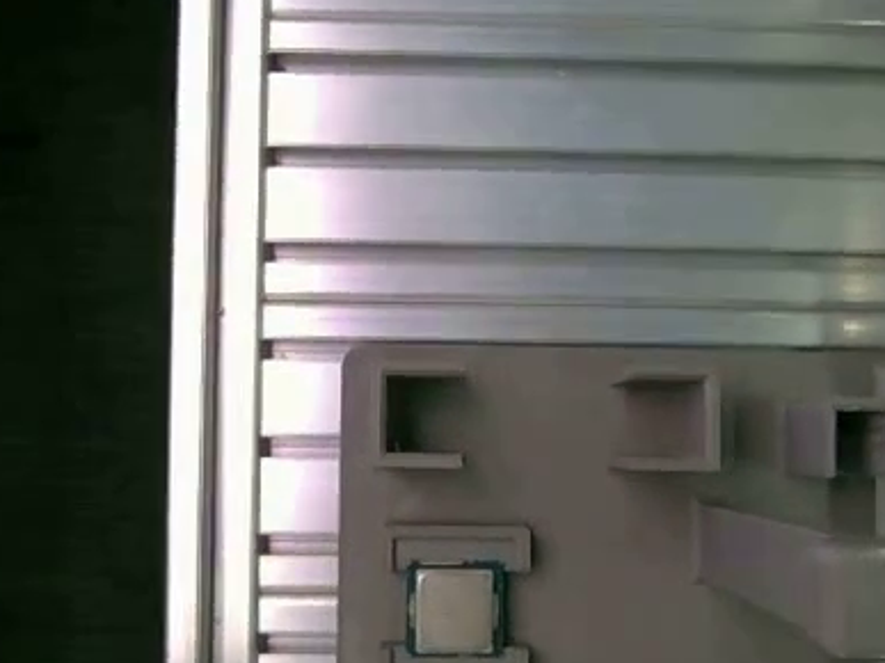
narrower than 80mm, the small silvery square cpu located at <453, 600>? Answer yes or no.
Answer:
Yes.
